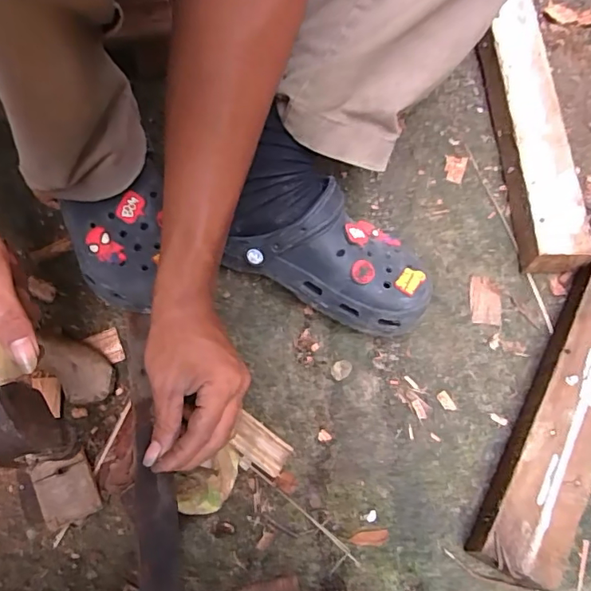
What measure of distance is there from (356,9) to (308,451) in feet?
1.20

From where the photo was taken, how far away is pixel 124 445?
1.445 feet

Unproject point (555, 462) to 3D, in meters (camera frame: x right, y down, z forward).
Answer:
(0.222, 0.147, 0.445)

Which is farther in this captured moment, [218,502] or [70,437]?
[218,502]

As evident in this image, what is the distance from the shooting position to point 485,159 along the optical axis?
0.64 meters

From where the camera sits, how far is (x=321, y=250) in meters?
0.47

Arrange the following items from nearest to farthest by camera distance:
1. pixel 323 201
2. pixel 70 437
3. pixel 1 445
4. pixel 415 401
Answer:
pixel 1 445, pixel 70 437, pixel 323 201, pixel 415 401

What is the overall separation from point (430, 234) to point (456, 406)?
0.623 feet

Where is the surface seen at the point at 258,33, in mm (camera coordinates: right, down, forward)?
(-25, -156, 324)

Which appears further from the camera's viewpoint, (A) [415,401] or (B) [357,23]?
(A) [415,401]

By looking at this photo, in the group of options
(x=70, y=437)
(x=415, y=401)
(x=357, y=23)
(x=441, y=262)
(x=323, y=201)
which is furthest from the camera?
(x=441, y=262)

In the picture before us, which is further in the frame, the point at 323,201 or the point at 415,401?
the point at 415,401

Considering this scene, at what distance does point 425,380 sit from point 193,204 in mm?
296

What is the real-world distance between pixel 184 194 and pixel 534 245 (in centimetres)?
36.9

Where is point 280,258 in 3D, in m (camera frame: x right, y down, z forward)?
(-0.016, -0.032, 0.474)

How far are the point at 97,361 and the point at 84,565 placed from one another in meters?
0.18

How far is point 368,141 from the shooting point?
0.46 m

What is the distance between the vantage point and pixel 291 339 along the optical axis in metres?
0.52

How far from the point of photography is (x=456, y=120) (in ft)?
2.13

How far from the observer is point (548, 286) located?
565mm

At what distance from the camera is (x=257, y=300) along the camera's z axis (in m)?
0.53

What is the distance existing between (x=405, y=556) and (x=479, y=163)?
0.44 meters

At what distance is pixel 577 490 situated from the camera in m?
0.43
